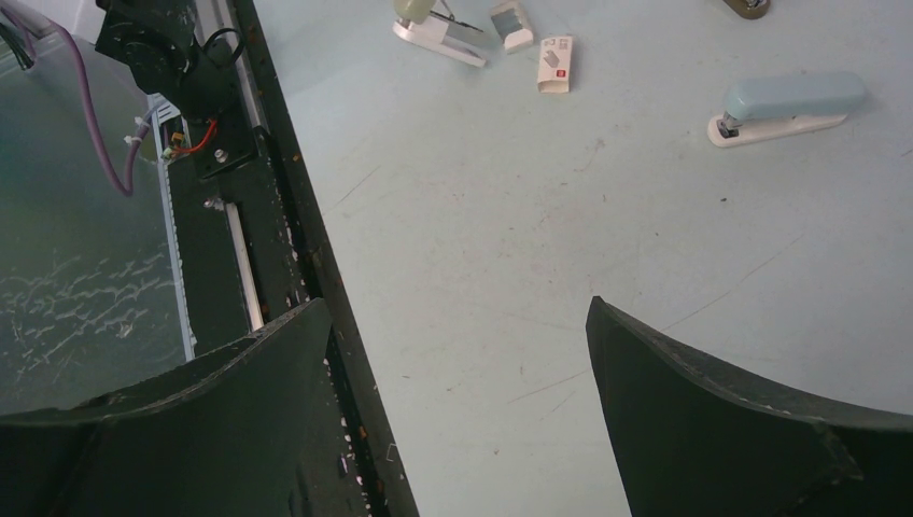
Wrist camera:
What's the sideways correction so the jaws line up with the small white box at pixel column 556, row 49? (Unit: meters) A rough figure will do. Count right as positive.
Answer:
0.10
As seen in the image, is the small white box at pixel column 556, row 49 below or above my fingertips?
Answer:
above
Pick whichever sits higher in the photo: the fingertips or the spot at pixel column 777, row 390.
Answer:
the fingertips
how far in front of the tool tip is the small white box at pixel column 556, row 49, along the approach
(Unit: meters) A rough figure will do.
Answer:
0.36
